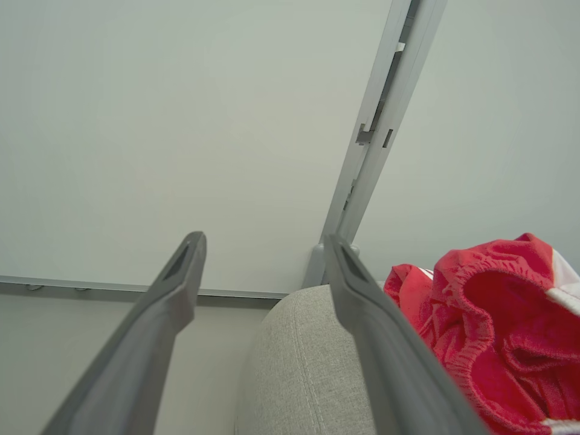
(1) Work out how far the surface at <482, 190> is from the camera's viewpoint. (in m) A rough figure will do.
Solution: Roughly 0.68 meters from the viewpoint.
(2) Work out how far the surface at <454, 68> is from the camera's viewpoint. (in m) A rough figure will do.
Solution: Roughly 0.53 meters from the viewpoint.
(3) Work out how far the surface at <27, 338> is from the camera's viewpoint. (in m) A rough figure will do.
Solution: Roughly 0.56 meters from the viewpoint.
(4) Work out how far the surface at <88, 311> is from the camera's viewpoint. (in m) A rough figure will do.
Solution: Roughly 0.66 meters from the viewpoint.
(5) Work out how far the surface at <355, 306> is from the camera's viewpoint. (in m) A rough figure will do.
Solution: Roughly 0.08 meters from the viewpoint.
